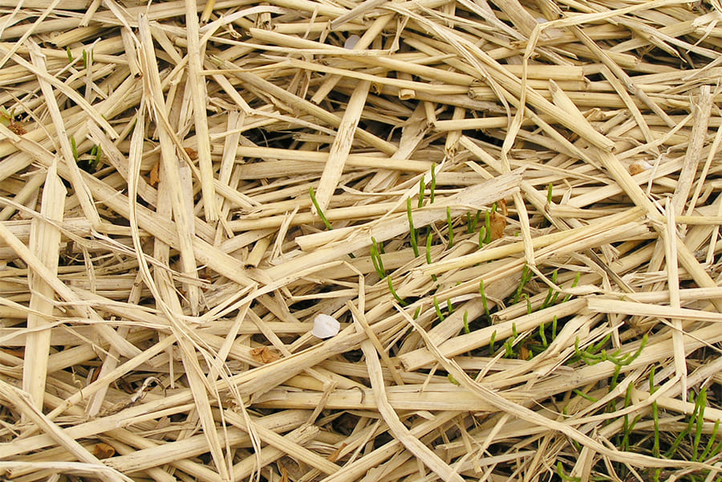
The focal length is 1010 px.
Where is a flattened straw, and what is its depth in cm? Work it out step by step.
Pixel: (539, 417)
Opposite edges: (397, 308), (700, 467)
Size in the image = √((700 − 397)² + (467 − 308)²) = 342 px
Actual size ≈ 12.5 cm
Distance from the camera = focal length × actual size / size in the image = 1010 × 12.5 / 342 = 36.9 cm
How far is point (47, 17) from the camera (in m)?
0.44
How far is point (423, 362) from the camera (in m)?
0.38
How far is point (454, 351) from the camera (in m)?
0.38
